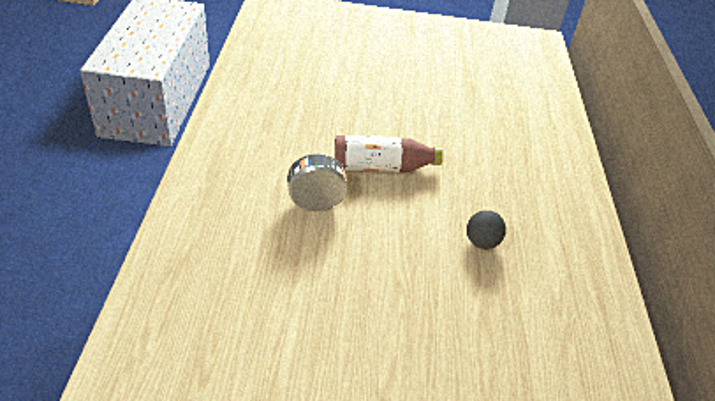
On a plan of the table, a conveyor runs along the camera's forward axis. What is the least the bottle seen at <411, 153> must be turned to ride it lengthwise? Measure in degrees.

82

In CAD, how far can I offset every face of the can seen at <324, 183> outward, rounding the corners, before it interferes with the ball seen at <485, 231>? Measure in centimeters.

18

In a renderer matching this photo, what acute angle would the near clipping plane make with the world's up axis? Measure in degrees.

41

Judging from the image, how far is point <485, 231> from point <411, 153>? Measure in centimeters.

19

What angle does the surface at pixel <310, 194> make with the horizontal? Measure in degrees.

90

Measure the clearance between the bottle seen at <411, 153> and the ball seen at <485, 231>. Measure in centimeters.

13

